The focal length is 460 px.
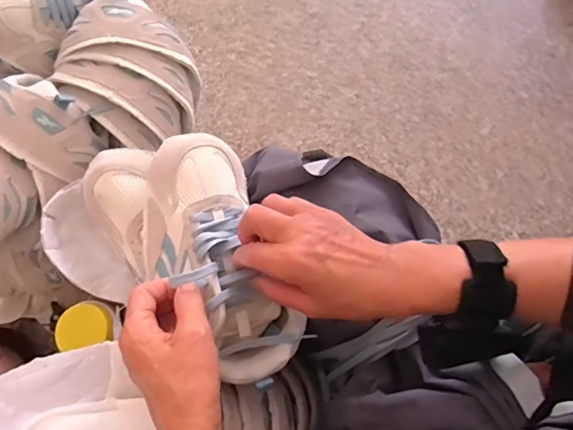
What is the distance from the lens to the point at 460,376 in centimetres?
38.8

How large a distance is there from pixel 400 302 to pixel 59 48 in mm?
463

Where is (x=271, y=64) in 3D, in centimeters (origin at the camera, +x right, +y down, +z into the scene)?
(-3.4, -33.9, 103.2)

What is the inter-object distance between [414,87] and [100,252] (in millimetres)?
784

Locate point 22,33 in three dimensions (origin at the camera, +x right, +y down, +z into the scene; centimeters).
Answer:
(-27.9, -19.1, 47.0)

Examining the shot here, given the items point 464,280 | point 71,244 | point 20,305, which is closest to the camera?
point 464,280

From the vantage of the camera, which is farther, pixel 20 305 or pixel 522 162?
pixel 522 162

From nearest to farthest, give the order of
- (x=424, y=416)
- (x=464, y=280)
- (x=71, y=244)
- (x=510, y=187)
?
(x=464, y=280) < (x=424, y=416) < (x=71, y=244) < (x=510, y=187)

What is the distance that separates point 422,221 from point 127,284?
313 mm

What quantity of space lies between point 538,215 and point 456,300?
2.308 ft

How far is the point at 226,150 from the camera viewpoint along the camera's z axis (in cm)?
43.9

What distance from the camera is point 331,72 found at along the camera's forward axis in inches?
40.43

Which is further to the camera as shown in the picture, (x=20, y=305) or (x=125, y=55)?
(x=20, y=305)

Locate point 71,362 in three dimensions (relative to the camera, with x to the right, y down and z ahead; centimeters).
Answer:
(-19.9, 13.6, 41.4)

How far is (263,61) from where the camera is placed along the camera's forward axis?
3.394ft

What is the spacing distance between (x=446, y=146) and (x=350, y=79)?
0.253m

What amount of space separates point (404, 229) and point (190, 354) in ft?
0.786

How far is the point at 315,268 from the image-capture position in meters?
0.331

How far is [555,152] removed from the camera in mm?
971

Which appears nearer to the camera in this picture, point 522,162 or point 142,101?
point 142,101

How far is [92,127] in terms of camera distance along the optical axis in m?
0.500

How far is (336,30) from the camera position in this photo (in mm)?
1059

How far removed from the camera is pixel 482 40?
105.6 cm
